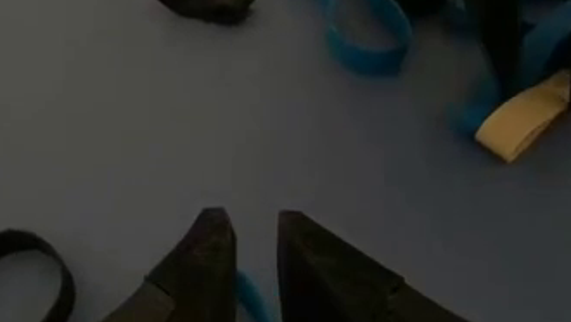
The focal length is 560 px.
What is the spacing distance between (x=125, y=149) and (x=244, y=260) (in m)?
0.07

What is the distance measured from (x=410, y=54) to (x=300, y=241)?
0.21 meters

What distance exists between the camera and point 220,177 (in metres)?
0.24

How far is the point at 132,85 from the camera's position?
0.27 m

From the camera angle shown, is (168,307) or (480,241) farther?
(480,241)

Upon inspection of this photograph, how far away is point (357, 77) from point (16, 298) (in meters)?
0.18

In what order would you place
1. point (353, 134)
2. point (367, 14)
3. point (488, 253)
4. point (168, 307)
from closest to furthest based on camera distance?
point (168, 307) → point (488, 253) → point (353, 134) → point (367, 14)

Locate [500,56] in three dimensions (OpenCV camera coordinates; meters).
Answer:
(0.085, -0.042, 0.237)

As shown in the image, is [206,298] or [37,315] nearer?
[206,298]

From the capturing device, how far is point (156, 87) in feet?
0.87

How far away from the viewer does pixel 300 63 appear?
0.28 m

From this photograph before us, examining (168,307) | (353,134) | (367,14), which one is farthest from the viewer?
(367,14)

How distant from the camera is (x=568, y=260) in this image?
0.23 meters

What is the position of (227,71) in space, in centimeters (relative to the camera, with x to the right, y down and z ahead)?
(-2.9, -4.4, 27.2)

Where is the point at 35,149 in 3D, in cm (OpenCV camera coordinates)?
(-11.4, -0.5, 24.2)

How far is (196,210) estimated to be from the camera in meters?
0.23

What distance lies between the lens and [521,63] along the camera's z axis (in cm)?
25.6

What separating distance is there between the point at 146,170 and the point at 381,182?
100 mm

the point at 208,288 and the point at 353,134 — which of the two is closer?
the point at 208,288

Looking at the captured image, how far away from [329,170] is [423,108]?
2.19 inches

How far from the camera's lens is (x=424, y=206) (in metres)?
0.23

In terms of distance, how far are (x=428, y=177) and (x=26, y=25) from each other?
0.22 meters

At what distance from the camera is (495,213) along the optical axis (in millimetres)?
235
